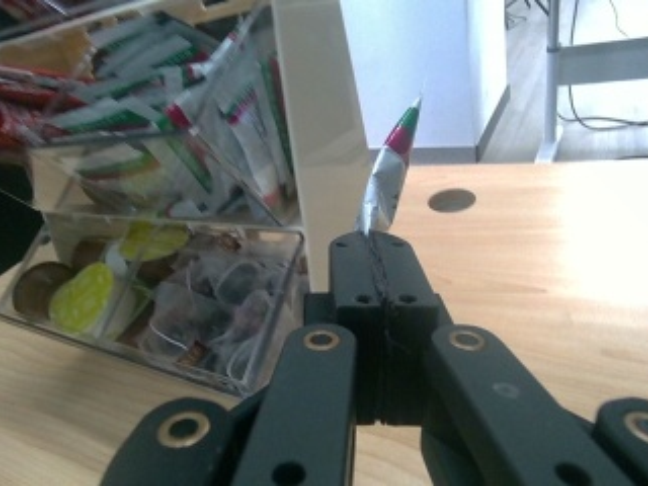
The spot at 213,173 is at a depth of 23.3 centimeters.
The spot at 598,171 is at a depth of 44.9 centimeters.
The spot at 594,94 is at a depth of 216.6 centimeters.
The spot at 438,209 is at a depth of 46.5 centimeters.
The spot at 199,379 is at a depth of 24.3 centimeters.
